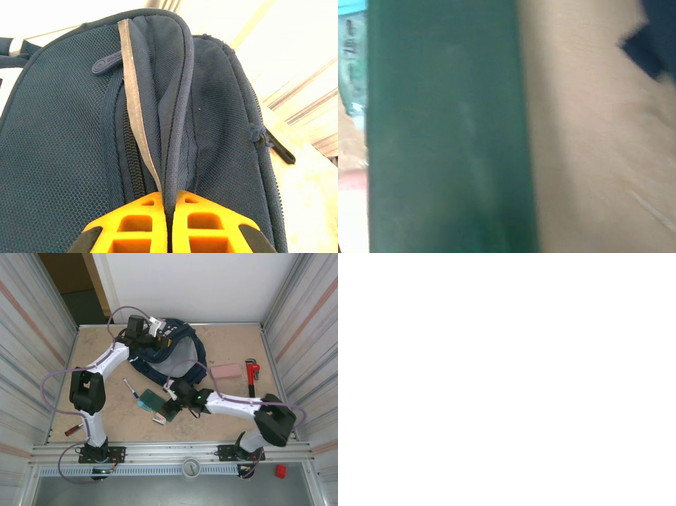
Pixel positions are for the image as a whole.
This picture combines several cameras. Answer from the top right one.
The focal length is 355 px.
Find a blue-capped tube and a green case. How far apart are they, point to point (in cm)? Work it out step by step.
Blue-capped tube: at (348, 49), depth ≈ 16.9 cm
Green case: at (456, 130), depth ≈ 14.9 cm
Difference across the image ≈ 6.7 cm
Depth difference = 16.9 - 14.9 = 2.0 cm
Straight-line distance = √(difference across the image² + depth difference²) = √(6.7² + 2.0²) = 7.0 cm
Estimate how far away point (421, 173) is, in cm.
14.6
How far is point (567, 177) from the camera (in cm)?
16.5
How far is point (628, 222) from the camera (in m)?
0.159
